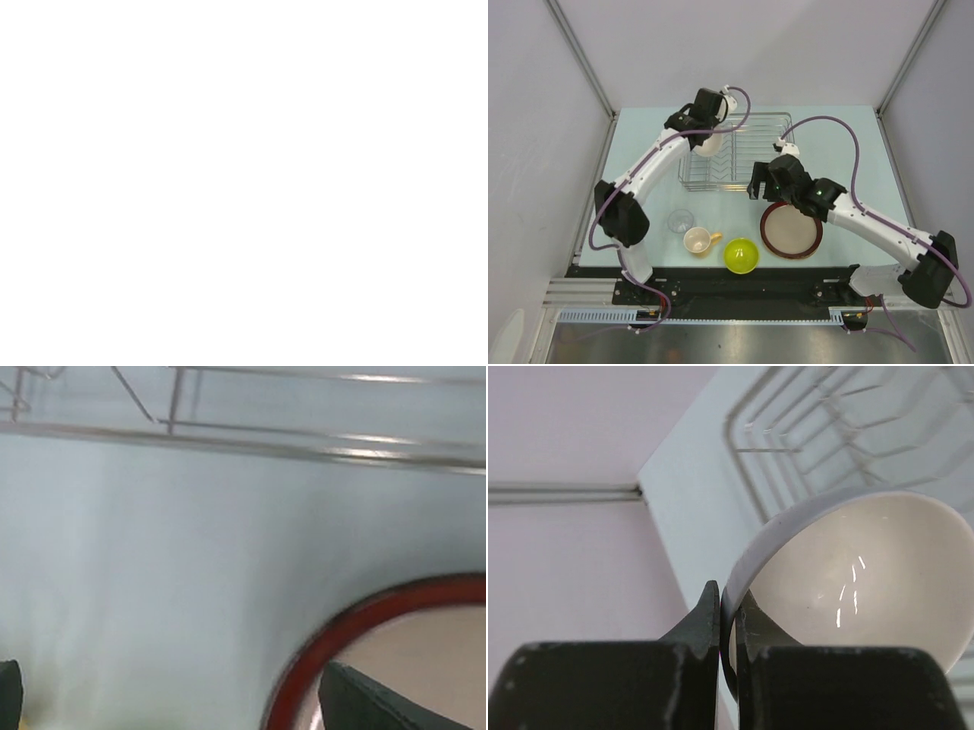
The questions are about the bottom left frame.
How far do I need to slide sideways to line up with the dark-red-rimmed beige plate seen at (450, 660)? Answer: right 5.6 inches
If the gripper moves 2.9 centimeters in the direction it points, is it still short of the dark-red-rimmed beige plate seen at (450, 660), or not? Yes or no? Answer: yes
